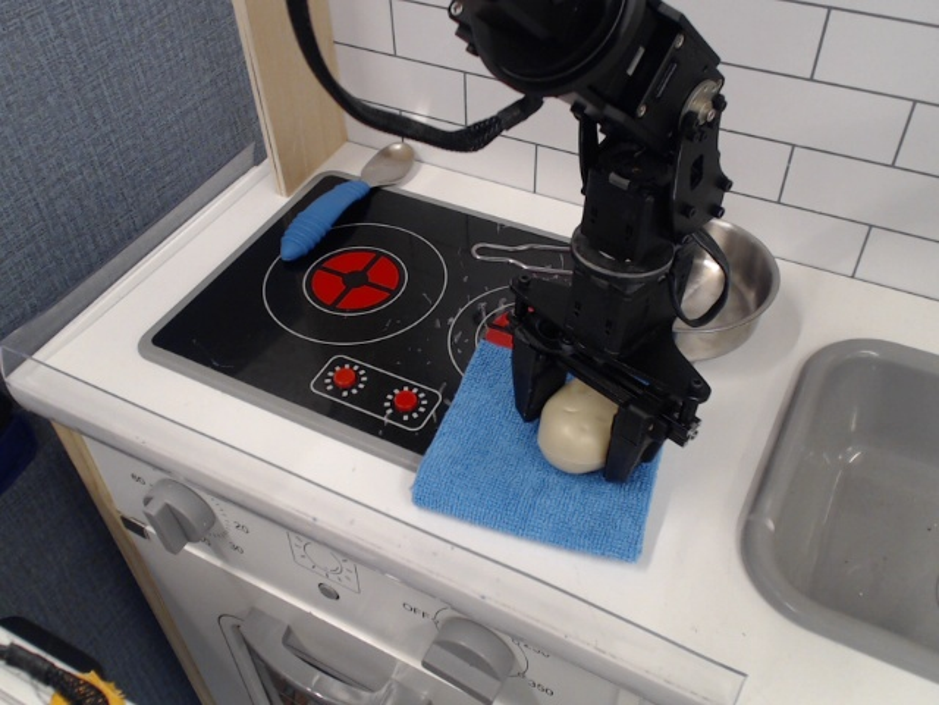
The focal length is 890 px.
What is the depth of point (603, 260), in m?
0.34
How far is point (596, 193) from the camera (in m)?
0.33
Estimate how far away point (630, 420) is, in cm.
36.8
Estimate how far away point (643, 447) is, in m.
0.37
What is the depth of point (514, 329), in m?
0.40
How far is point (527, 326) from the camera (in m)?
0.40
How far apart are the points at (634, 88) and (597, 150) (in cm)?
6.3
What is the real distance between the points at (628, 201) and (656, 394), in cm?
8.6
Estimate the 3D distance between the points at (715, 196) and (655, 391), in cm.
8.3
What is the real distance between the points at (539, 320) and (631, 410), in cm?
6.0
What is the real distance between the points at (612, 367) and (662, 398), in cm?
3.1
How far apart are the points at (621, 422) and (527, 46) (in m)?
0.19
